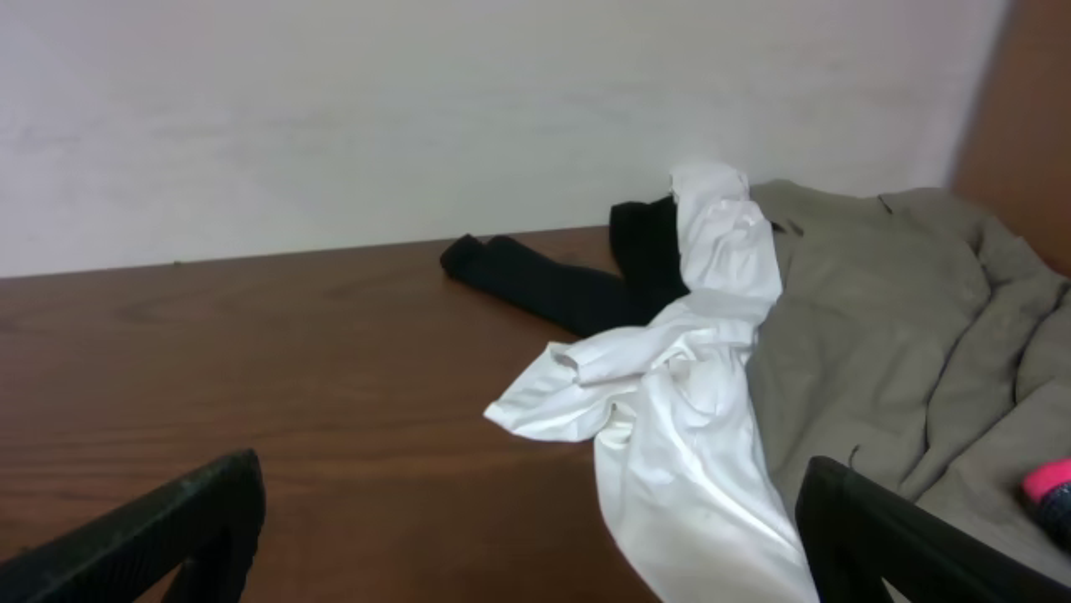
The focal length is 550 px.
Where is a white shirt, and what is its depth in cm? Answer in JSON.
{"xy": [686, 421], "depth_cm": 30.7}
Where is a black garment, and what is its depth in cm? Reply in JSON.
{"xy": [561, 285], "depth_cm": 46.5}
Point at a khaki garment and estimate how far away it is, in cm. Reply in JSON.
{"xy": [887, 369], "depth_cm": 30.5}
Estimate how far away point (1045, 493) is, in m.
0.207
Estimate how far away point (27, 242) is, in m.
0.571
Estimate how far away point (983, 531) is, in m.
0.210
